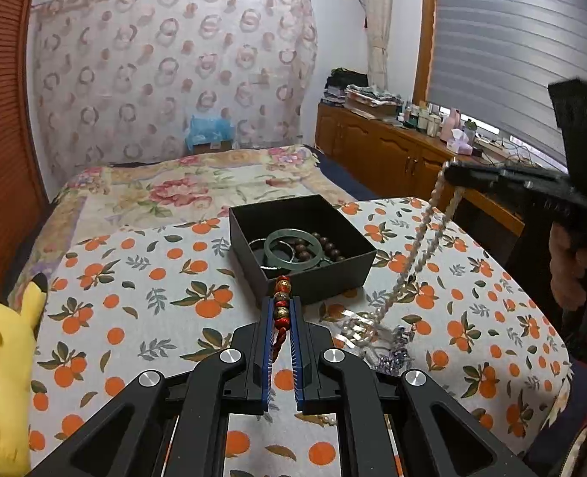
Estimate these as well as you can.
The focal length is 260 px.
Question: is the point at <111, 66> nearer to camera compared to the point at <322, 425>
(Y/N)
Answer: N.

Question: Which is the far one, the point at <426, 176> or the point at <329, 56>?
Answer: point at <329, 56>

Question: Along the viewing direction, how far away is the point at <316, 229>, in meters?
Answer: 0.37

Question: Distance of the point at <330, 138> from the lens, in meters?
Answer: 2.18

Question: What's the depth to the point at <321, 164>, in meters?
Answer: 1.44

